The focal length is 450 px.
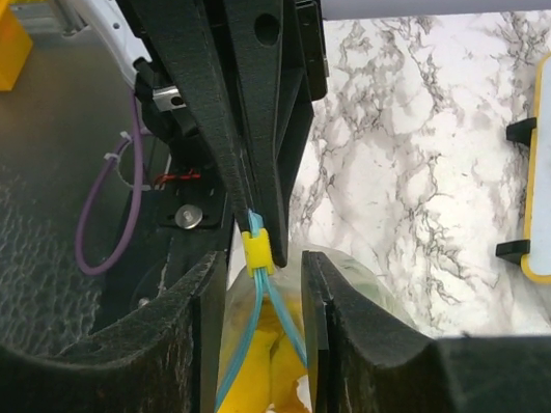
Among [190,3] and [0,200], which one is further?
[0,200]

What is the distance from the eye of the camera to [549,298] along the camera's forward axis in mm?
394

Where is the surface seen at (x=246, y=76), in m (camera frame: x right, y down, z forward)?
(-0.009, -0.041, 0.142)

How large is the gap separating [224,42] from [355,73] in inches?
18.19

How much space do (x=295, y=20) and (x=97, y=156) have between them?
453 millimetres

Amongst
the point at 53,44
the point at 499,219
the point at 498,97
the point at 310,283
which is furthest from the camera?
the point at 53,44

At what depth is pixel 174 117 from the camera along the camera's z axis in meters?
0.42

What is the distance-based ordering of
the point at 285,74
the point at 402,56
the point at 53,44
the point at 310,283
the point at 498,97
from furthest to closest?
1. the point at 53,44
2. the point at 402,56
3. the point at 498,97
4. the point at 285,74
5. the point at 310,283

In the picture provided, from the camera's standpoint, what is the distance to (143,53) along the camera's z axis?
1.317 ft

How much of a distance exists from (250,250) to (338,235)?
309 millimetres

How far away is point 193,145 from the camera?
480 mm

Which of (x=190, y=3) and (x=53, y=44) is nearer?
(x=190, y=3)

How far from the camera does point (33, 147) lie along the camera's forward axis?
1.886ft

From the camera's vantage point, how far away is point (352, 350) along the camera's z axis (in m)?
0.07

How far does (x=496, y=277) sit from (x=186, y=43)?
376mm

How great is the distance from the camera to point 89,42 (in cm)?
68.1

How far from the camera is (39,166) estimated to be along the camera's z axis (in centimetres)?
55.7

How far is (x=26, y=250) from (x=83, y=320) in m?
0.12

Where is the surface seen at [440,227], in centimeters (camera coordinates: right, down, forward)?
(16.4, 2.1, 44.4)

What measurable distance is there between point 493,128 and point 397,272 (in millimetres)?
213

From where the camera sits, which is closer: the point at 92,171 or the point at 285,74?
the point at 285,74

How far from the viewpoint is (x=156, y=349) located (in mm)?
72

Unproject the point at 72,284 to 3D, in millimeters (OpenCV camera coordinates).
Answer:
(-208, 80, 463)
